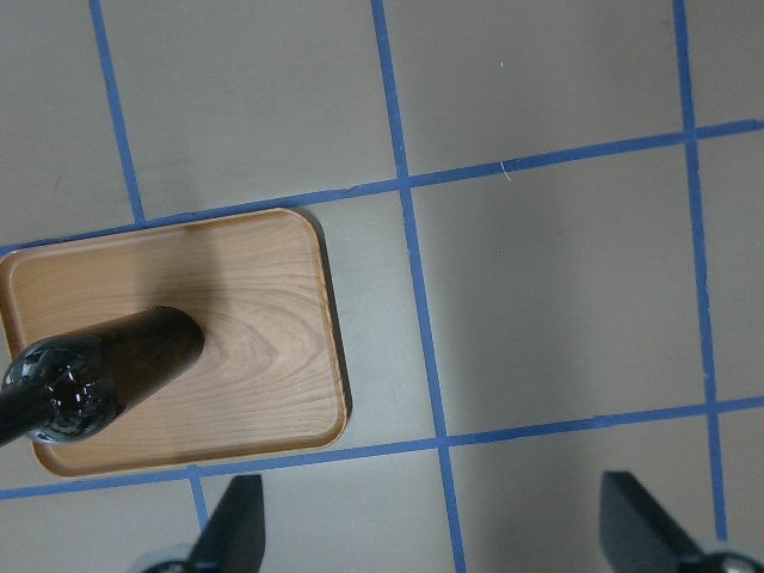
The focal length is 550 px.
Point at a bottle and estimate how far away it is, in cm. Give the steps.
Position in the image: (96, 382)
Edge pixels: (84, 328), (111, 422)
Size in pixels = √((111 - 84)² + (422 - 328)²) = 98 px
Actual size ≈ 6.9 cm
Depth = focal length × actual size / size in pixels = 550 × 6.9 / 98 = 38.7 cm
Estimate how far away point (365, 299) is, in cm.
50.0
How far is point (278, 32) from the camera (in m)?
0.474
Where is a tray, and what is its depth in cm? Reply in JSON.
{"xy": [263, 299], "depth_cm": 50.5}
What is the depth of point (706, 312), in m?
0.481
